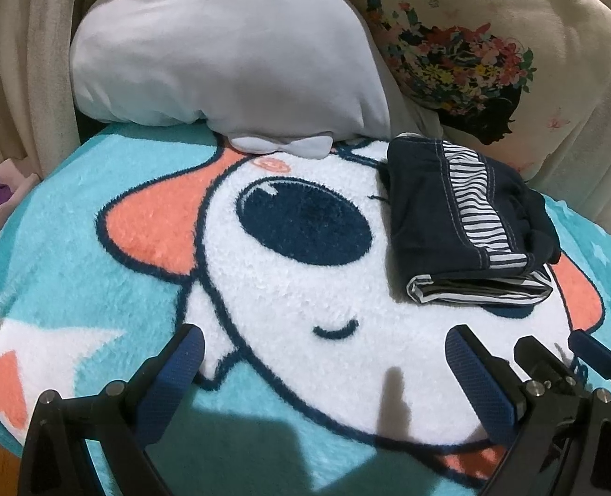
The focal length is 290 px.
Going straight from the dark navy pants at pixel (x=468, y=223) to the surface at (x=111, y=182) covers 29.2cm.
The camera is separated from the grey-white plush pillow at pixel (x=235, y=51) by 19.0cm.
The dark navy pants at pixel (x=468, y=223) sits 18.5cm from the camera.
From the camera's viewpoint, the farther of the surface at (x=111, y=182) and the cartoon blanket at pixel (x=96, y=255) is the surface at (x=111, y=182).
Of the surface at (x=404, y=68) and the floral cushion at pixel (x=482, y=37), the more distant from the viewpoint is the surface at (x=404, y=68).
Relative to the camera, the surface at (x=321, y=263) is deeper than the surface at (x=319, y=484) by 8.6cm.
